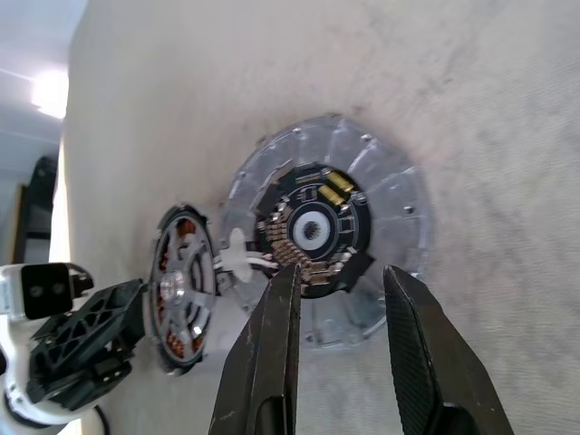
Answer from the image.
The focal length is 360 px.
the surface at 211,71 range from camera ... 25 centimetres
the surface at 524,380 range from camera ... 10 centimetres
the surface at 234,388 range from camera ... 6 centimetres
